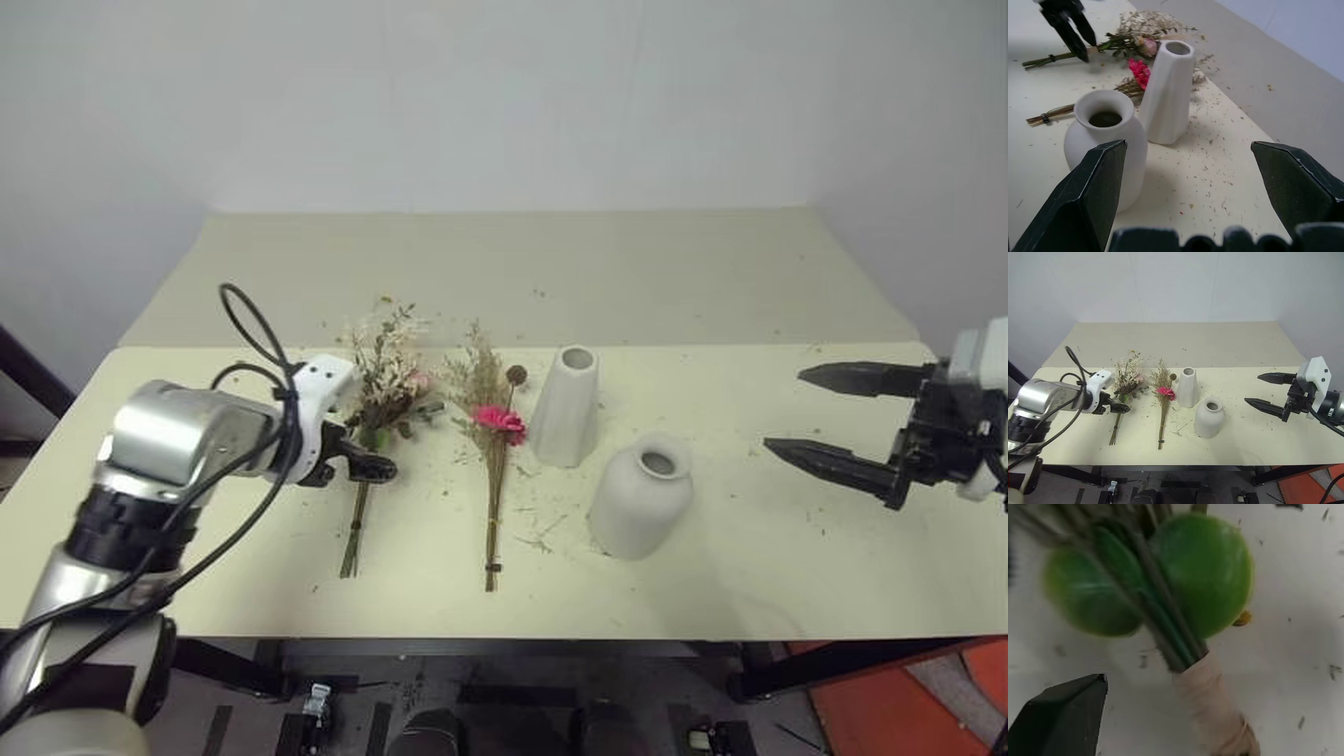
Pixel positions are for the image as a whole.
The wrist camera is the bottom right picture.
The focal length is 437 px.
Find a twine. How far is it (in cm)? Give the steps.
Pixel: (1216, 711)
Edge pixels: (1210, 752), (1253, 731)
Size in pixels = sqrt((1253 - 1210)^2 + (752 - 731)^2) = 48 px
Actual size: about 1.3 cm
Distance from the camera = focal length * actual size / size in pixels = 437 * 1.3 / 48 = 11.8 cm
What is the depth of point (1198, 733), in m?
0.126
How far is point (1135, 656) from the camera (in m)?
0.123
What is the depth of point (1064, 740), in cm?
7.7
